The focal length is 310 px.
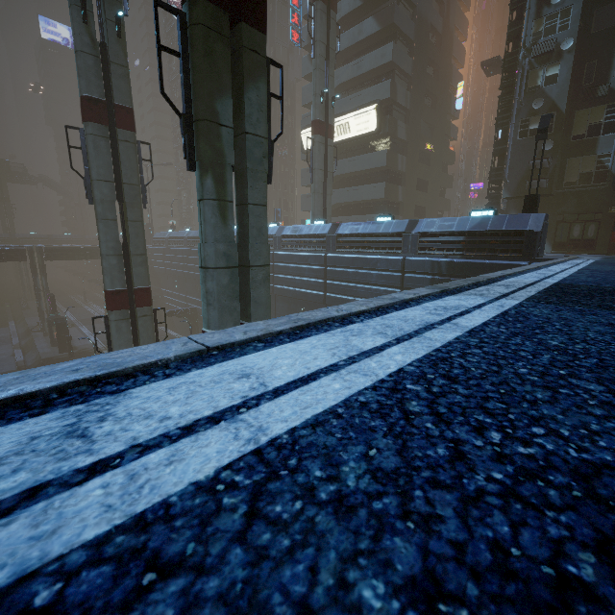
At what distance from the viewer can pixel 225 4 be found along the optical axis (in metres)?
7.38

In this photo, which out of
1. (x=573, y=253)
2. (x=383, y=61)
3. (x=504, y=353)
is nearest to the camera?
(x=504, y=353)

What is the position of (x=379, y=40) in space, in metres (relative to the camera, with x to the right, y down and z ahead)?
(7.01, -26.12, 30.12)

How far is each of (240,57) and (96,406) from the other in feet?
32.0

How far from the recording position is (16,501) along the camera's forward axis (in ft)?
2.27

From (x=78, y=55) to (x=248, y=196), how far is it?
12.9m

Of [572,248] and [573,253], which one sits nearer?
[573,253]

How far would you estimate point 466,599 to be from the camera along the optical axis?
1.66 feet

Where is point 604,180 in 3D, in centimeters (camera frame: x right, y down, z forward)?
(1978, -847, 2045)

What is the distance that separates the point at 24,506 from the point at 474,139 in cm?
6754

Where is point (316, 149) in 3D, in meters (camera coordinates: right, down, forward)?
(0.73, -12.68, 24.67)

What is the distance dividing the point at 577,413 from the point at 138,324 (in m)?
19.1

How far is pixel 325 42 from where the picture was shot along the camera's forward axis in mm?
23531

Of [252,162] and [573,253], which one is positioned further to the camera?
[573,253]

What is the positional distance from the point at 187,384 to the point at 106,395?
314 millimetres

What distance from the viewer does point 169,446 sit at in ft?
2.89

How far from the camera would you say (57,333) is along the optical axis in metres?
34.4

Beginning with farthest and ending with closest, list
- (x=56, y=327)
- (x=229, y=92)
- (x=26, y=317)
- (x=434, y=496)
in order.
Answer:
(x=26, y=317) > (x=56, y=327) > (x=229, y=92) > (x=434, y=496)

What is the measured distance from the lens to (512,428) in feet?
3.22

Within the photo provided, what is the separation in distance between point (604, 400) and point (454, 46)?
49506 mm

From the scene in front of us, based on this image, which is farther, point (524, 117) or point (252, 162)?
point (524, 117)

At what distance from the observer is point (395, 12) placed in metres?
27.5

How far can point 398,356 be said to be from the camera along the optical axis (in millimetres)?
1605
